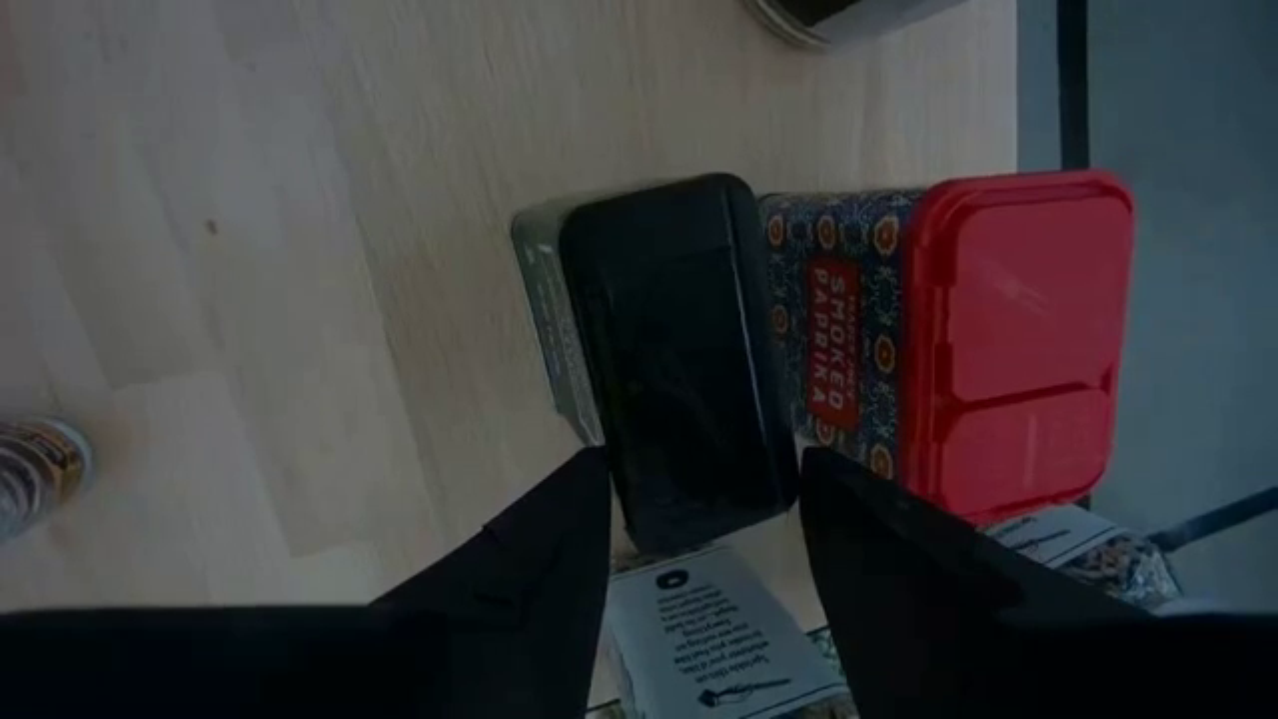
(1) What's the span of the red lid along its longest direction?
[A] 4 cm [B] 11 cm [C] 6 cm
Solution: [C] 6 cm
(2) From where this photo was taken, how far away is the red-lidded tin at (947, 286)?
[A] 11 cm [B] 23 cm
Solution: [A] 11 cm
